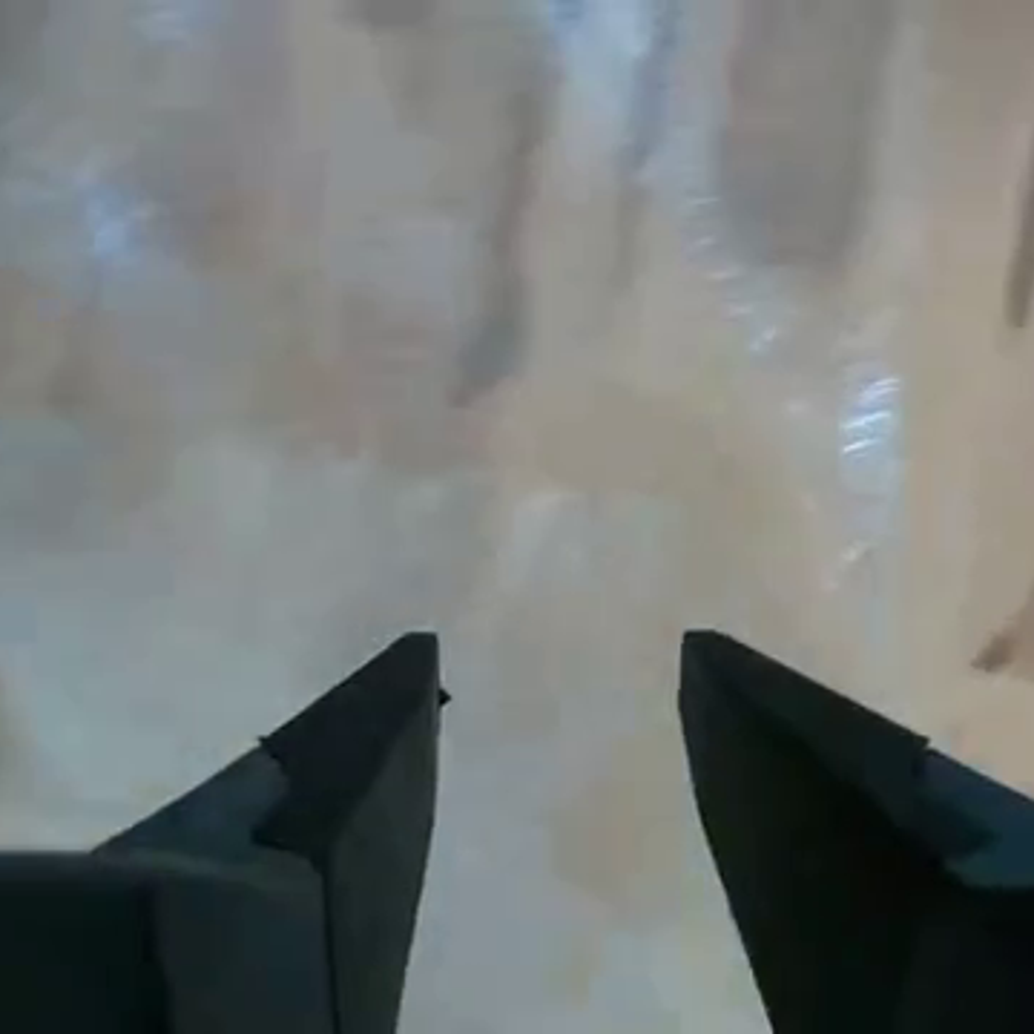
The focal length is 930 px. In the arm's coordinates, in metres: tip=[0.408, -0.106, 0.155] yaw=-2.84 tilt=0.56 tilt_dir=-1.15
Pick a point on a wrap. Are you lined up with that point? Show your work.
Wrap: at (478, 374)
Spot straight below the gripper: (542, 708)
Error right in the picture: about -0.016 m
Error up in the picture: about 0.095 m
Picture right, in the arm's axes = (cos(yaw), sin(yaw)) = (cos(-2.84), sin(-2.84)) = (-0.955, -0.297)
Picture up, in the arm's axes = (-sin(yaw), cos(yaw)) = (0.297, -0.955)
Move = error right * picture right + error up * picture up = -0.016 * (-0.955, -0.297) + 0.095 * (0.297, -0.955) = (0.043, -0.086) m
New position = tip + move = (0.408, -0.106) + (0.043, -0.086) = (0.451, -0.192) m
Length of the move = sqrt(0.043^2 + (-0.086)^2) = 0.096 m
Lined up (within 0.02 m)? 0.096 >= 0.02, so no
